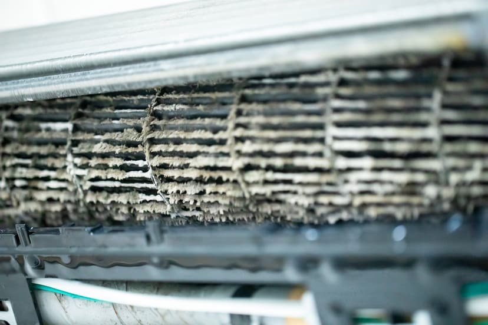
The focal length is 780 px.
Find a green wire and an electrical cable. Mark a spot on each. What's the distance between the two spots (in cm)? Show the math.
Green wire: at (63, 292), depth ≈ 47.3 cm
Electrical cable: at (175, 301), depth ≈ 43.7 cm
Gap across the image ≈ 7.1 cm
Depth gap = 47.3 − 43.7 = 3.6 cm
Straight-line distance = √(gap across the image² + depth gap²) = √(7.1² + 3.6²) = 8.0 cm
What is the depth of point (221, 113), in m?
0.425
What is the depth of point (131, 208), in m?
0.465
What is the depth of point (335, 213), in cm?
41.5
